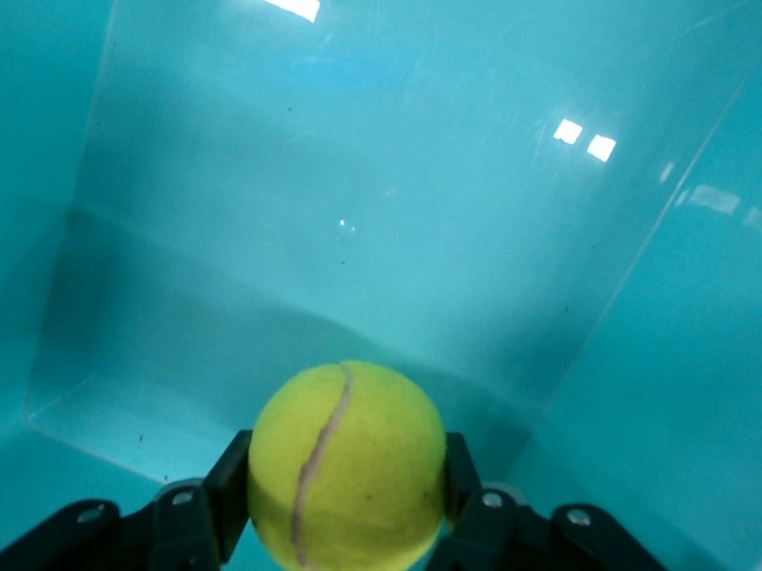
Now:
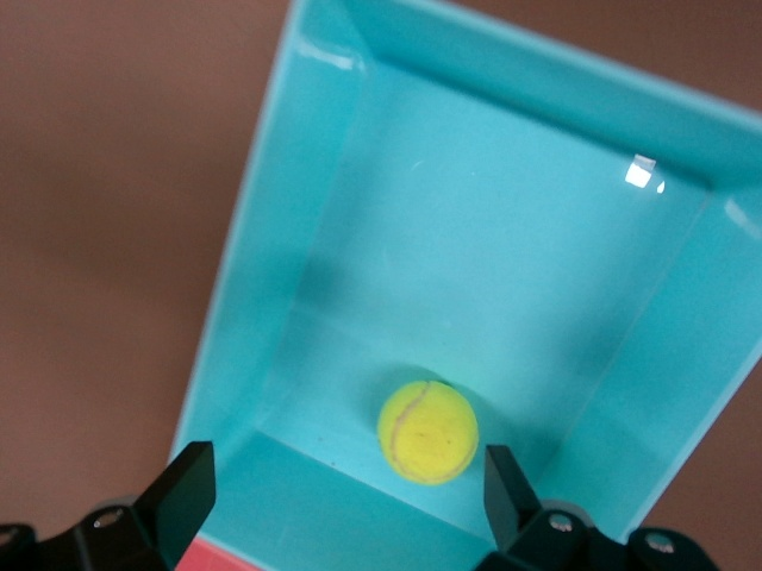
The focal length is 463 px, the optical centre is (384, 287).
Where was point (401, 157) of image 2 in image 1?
out of view
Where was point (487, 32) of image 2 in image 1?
out of view
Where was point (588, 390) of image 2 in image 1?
[574, 351]
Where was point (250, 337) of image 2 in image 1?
out of view
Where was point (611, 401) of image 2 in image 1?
[620, 364]
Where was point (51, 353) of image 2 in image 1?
out of view
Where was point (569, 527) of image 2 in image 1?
on the gripper
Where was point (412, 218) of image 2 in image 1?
[292, 41]
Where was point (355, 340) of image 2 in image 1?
[195, 269]
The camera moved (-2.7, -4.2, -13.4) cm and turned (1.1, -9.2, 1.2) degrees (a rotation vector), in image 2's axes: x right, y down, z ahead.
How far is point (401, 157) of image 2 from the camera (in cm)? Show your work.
Same point in image 1: out of view, so can't triangulate
Estimated depth ≈ 30.3 cm
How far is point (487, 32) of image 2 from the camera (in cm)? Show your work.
Same point in image 1: out of view, so can't triangulate
Estimated depth ≈ 20.0 cm
